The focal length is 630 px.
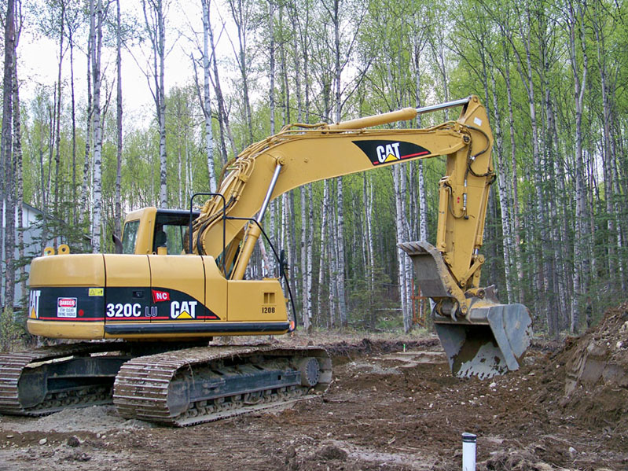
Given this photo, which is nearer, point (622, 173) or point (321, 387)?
point (321, 387)

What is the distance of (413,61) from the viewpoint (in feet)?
66.6

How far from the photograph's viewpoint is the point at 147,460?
5.35 meters

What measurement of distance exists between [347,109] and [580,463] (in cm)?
2013

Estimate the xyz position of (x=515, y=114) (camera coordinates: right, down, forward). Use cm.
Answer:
(823, -493, 2572)

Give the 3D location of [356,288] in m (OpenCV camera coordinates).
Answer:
(1.70, 2.15, 25.34)

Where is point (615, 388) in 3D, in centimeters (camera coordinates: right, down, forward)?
(314, 160, 658)

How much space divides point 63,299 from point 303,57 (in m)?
14.7

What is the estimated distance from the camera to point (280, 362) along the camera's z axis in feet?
28.3

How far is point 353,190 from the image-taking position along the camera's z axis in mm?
35312

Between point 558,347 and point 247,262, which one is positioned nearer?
point 247,262

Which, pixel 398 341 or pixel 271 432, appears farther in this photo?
pixel 398 341

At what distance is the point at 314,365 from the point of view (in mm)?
8945

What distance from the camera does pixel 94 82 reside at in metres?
15.2

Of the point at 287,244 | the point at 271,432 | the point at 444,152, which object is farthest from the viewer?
the point at 287,244

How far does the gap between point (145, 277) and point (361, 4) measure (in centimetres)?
1531

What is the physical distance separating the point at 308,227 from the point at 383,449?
92.3 feet

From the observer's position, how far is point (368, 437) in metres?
6.02

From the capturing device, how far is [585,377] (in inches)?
288

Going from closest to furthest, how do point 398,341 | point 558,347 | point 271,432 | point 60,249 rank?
point 271,432, point 60,249, point 558,347, point 398,341

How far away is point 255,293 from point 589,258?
12545 millimetres

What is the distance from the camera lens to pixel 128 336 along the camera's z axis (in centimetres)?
717

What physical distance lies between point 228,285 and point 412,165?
57.7 feet
